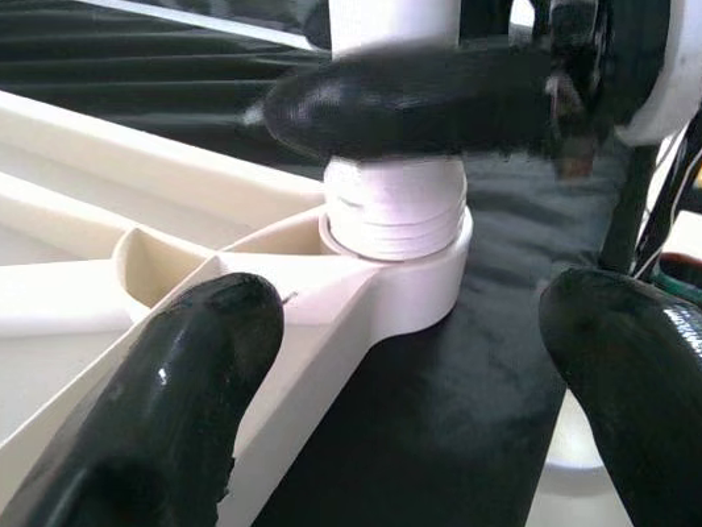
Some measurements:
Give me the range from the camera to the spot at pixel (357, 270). 17.1 centimeters
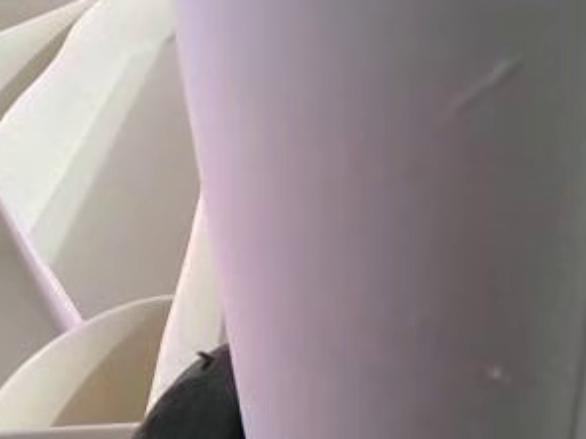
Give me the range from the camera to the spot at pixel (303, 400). 5.7 centimeters
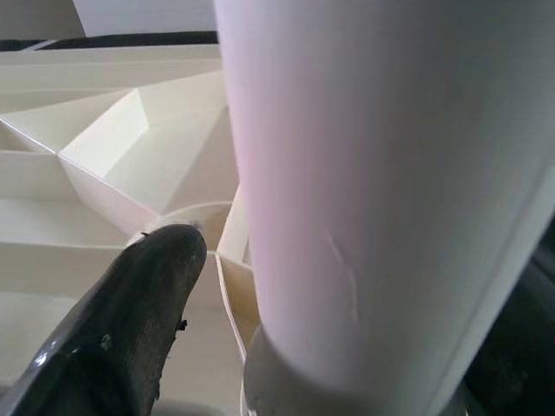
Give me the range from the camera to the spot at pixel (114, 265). 7.4 centimeters
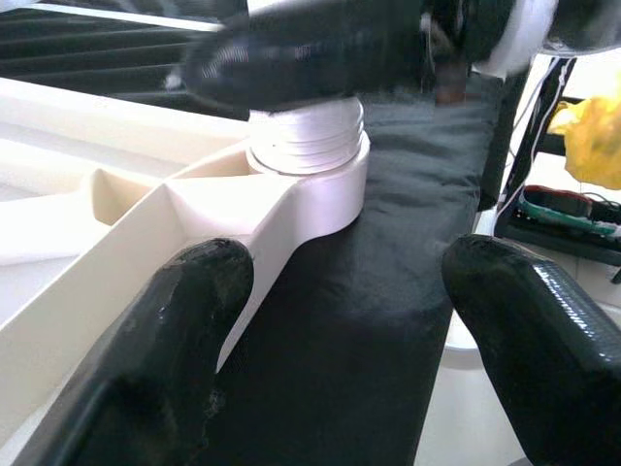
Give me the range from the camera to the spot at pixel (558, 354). 6.1 centimeters
